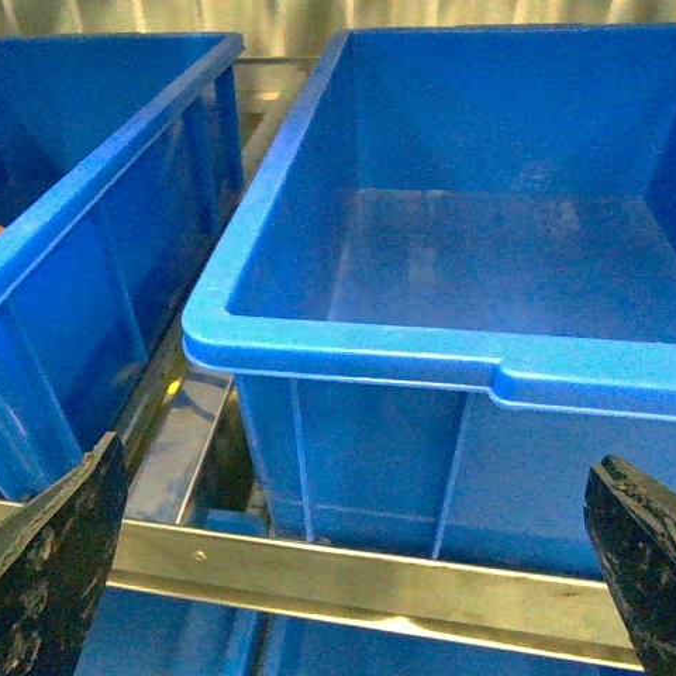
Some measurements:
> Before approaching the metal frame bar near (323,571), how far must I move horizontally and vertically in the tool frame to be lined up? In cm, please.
0.1 centimetres to the left and 19.3 centimetres down
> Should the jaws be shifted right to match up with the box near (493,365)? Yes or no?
yes
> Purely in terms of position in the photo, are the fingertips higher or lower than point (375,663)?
higher
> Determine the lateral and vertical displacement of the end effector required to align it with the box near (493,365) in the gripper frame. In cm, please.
5.2 centimetres to the right and 2.8 centimetres down
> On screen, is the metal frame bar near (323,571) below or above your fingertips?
below
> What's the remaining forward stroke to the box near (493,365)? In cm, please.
8.0 centimetres
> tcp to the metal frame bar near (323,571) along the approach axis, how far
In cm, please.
12.8 centimetres
